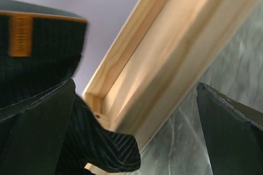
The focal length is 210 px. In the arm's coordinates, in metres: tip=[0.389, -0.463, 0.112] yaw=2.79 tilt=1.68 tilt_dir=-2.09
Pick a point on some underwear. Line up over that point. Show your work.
Underwear: pixel (26, 57)
Where the gripper would land: (225, 129)
Error right in the image ~ -0.031 m
Error up in the image ~ 0.011 m
Image right, in the arm's axes = (cos(yaw), sin(yaw)) = (cos(2.79), sin(2.79)) = (-0.939, 0.344)
Image up, in the arm's axes = (-sin(yaw), cos(yaw)) = (-0.344, -0.939)
Move = error right * image right + error up * image up = -0.031 * (-0.939, 0.344) + 0.011 * (-0.344, -0.939) = (0.025, -0.021) m
Target = tip + move = (0.389, -0.463) + (0.025, -0.021) = (0.414, -0.484) m
Length of the move = sqrt(0.025**2 + (-0.021)**2) = 0.033 m
Lined up already (within 0.02 m)? 0.033 >= 0.02, so no
